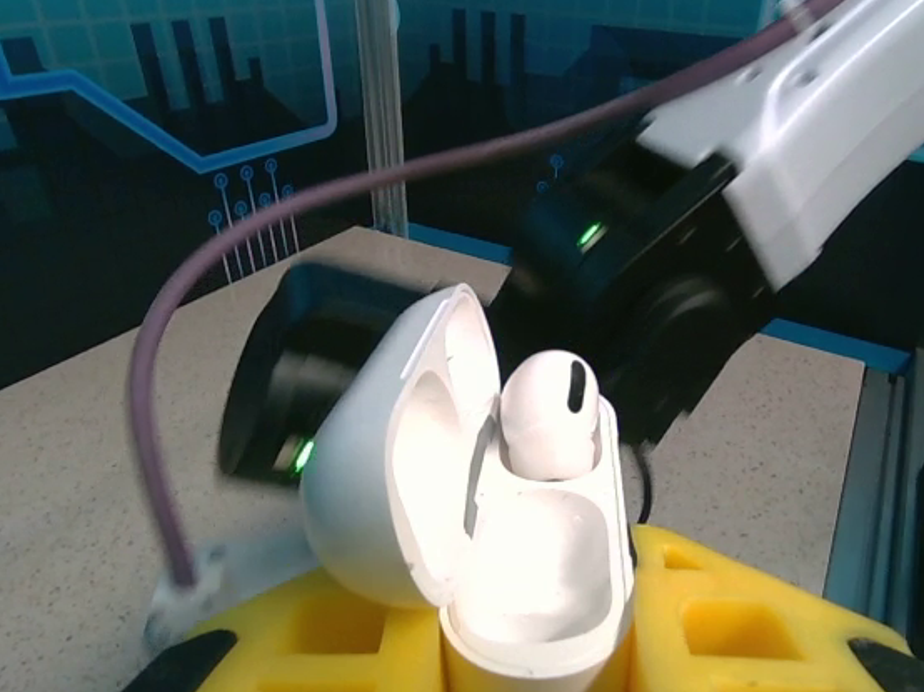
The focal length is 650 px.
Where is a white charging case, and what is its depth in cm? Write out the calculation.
Pixel: (421, 519)
Edges: (347, 390), (627, 620)
Size in pixels = √((627 - 347)² + (620 - 390)²) = 362 px
Real size ≈ 3.7 cm
Depth = focal length · real size / size in pixels = 650 · 3.7 / 362 = 6.6 cm
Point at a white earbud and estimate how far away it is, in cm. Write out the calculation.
Pixel: (551, 397)
Edges: (549, 352), (549, 479)
Size in pixels = 479 - 352 = 127 px
Real size ≈ 1.9 cm
Depth = focal length · real size / size in pixels = 650 · 1.9 / 127 = 9.7 cm
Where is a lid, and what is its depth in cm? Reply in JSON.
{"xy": [387, 472], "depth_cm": 5.9}
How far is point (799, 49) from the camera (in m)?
0.197
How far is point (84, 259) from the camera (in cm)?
63.6
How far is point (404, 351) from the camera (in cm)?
7.6
